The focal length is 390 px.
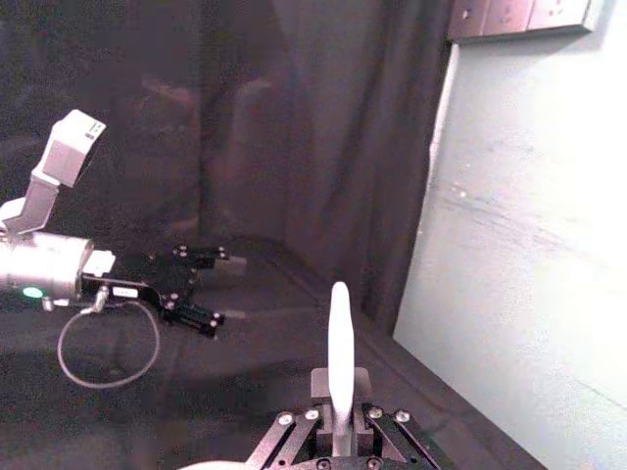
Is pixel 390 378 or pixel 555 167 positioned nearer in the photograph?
pixel 390 378

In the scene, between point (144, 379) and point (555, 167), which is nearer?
point (144, 379)

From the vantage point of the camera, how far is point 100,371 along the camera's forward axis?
0.40 metres

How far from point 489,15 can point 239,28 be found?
458mm

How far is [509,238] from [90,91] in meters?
0.80

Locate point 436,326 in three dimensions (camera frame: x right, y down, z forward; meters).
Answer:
(0.277, 0.203, 0.862)

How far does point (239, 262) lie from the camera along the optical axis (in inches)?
17.00

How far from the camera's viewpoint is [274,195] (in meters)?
0.86

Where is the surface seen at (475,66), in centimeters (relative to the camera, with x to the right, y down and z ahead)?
(32.6, -34.0, 76.6)

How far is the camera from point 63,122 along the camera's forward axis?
0.27 m

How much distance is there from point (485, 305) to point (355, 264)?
12.00 inches

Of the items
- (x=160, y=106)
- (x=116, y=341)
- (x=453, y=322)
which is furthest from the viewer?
(x=453, y=322)

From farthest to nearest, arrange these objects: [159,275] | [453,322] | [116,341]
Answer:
[453,322] > [116,341] > [159,275]

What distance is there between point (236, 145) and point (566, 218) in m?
0.62

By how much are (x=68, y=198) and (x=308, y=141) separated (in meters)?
0.48

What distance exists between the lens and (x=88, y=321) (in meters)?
0.48

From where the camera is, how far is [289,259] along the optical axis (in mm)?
784

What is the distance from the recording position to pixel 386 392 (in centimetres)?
43.8

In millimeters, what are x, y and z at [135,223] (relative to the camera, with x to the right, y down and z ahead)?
(-360, -25, 783)

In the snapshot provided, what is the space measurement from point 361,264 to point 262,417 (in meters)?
0.59

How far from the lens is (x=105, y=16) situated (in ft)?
2.10

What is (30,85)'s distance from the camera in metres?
0.64

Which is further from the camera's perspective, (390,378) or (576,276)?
(576,276)
